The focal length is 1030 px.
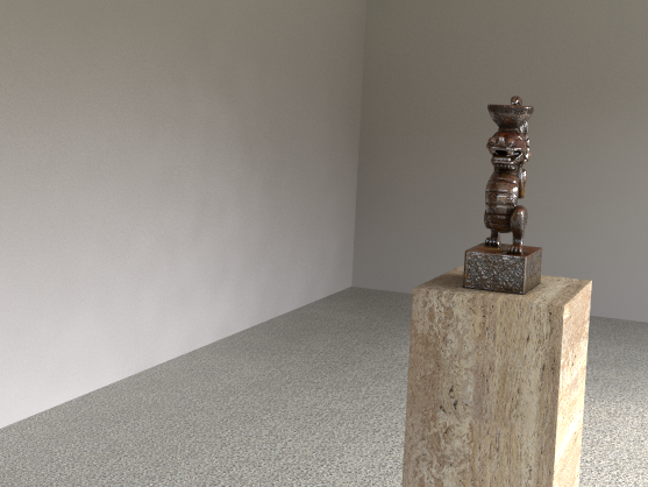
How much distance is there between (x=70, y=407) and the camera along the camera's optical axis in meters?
3.47

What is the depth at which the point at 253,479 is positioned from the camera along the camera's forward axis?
290 cm

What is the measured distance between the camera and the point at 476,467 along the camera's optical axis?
6.45 feet

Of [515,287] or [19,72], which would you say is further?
[19,72]

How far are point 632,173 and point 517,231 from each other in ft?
11.2

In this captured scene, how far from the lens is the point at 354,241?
582 cm

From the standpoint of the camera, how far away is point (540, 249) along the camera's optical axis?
207 centimetres

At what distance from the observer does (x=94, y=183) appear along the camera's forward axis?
3521 millimetres

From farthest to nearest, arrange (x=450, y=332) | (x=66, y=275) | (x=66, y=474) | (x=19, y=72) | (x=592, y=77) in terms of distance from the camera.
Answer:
(x=592, y=77), (x=66, y=275), (x=19, y=72), (x=66, y=474), (x=450, y=332)

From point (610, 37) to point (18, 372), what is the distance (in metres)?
3.36

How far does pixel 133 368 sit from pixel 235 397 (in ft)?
1.52

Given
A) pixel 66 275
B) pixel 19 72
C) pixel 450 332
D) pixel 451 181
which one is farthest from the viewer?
pixel 451 181

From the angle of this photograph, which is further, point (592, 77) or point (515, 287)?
point (592, 77)

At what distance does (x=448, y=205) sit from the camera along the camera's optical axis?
5.58 m

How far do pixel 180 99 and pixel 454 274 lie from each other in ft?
6.82

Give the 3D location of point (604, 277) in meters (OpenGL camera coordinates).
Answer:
(1.44, -0.18, -5.29)

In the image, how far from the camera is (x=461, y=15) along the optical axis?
543 cm

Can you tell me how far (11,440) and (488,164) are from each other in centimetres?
310

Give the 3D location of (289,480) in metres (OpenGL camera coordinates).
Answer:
(-0.09, -0.65, -2.90)

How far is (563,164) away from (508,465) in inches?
141

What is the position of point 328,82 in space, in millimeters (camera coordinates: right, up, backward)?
(24, 828, -5259)

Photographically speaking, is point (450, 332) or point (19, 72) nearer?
point (450, 332)

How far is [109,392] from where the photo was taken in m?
3.65
